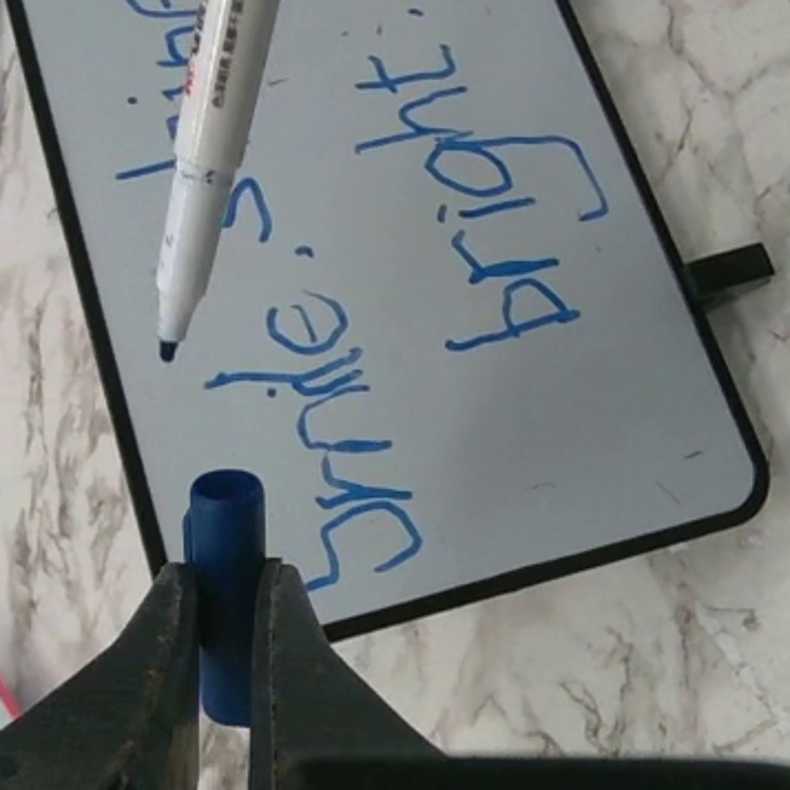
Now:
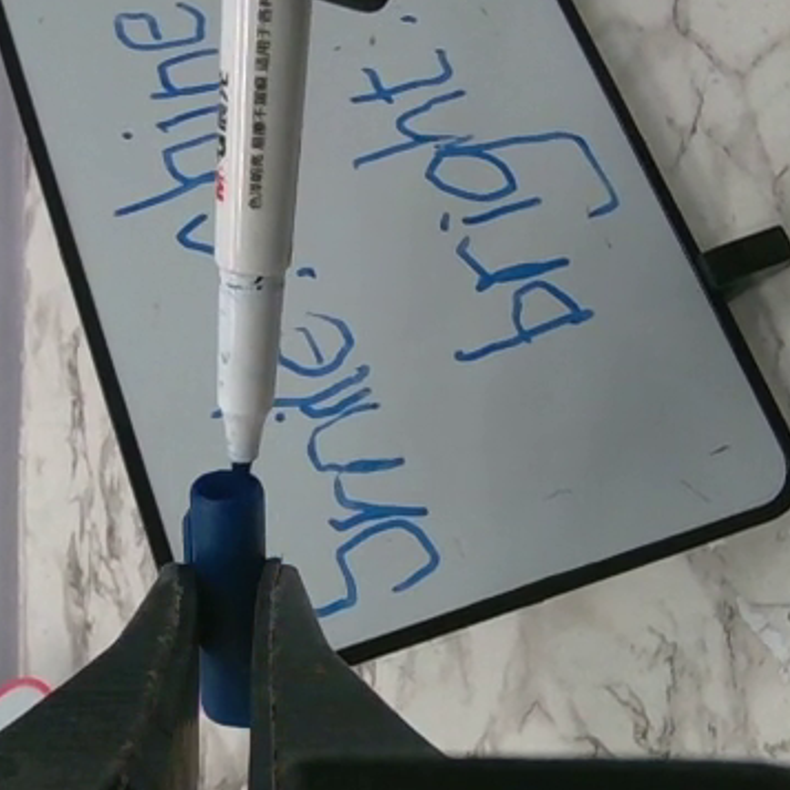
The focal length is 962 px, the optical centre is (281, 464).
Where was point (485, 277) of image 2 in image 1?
[478, 271]
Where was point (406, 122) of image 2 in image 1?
[408, 113]
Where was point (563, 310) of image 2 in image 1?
[551, 309]
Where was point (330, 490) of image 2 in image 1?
[318, 468]
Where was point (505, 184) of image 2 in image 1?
[501, 182]
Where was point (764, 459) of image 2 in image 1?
[734, 465]
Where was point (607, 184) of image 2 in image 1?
[598, 190]
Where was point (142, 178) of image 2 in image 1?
[145, 144]
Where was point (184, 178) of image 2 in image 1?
hidden
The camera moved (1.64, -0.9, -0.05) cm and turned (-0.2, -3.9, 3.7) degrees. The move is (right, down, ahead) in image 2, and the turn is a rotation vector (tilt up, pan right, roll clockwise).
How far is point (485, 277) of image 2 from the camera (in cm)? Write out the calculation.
Match in image 1: (478, 271)
Lens distortion: small
Without the rotation = (478, 271) rotated by (0.2, 3.9, -3.7) degrees = (534, 250)
Shift in x = 534 − 485 = 49 px
Pixels from centre = 534 − 281 = 253 px
Depth = (focal length × move right − pixels from centre × move ahead) ÷ shift = (962 × 1.64 − 253 × (-0.05)) ÷ 49 = (1577.68 − (-12.65)) ÷ 49 = 1590.33 ÷ 49 = 32.5 cm
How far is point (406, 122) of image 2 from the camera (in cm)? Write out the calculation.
Match in image 1: (408, 113)
Lens distortion: small
Without the rotation = (408, 113) rotated by (0.2, 3.9, -3.7) degrees = (452, 96)
Shift in x = 452 − 406 = 46 px
Pixels from centre = 452 − 281 = 171 px
Depth = (focal length × move right − pixels from centre × move ahead) ÷ shift = (962 × 1.64 − 171 × (-0.05)) ÷ 46 = (1577.68 − (-8.55)) ÷ 46 = 1586.23 ÷ 46 = 34.5 cm
